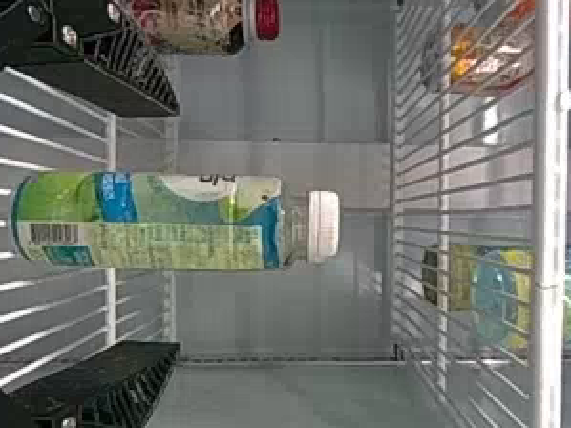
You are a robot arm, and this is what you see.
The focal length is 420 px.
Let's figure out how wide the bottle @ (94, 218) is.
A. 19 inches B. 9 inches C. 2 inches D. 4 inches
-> C.
